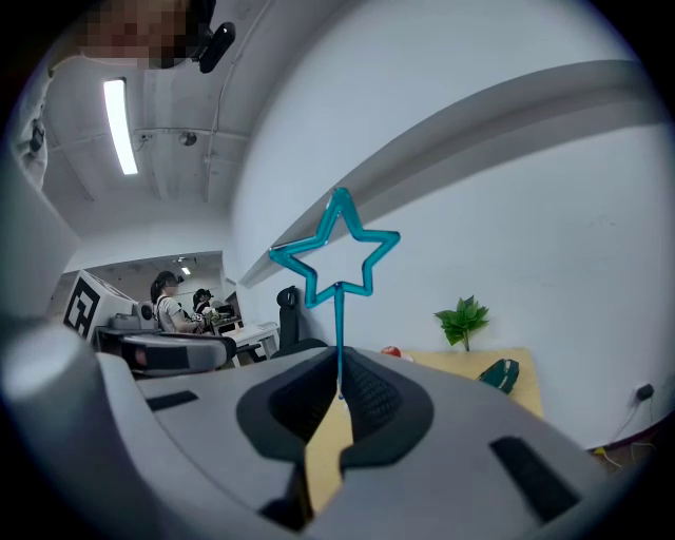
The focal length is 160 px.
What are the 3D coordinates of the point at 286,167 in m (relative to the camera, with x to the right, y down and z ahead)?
(-0.348, -0.660, 0.903)

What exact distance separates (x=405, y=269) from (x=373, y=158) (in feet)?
1.43

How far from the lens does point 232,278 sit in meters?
2.68

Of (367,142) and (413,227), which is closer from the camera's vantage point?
(367,142)

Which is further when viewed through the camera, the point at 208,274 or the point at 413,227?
the point at 208,274

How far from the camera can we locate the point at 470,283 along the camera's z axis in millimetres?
448

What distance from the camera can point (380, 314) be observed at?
735mm

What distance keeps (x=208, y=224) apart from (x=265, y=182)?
7.678 feet

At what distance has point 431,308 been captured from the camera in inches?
21.91

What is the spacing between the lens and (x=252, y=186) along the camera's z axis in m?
1.47

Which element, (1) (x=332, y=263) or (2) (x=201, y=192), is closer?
(1) (x=332, y=263)

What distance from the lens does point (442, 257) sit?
51.1 centimetres

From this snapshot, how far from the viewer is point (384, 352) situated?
55.1cm

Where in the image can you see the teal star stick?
[339,315]

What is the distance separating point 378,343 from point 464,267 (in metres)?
0.54

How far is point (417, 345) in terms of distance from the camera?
609 mm

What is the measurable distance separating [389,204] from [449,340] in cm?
56.2

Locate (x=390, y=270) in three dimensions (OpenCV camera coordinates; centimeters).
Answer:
(21.9, 0.7, 67.0)
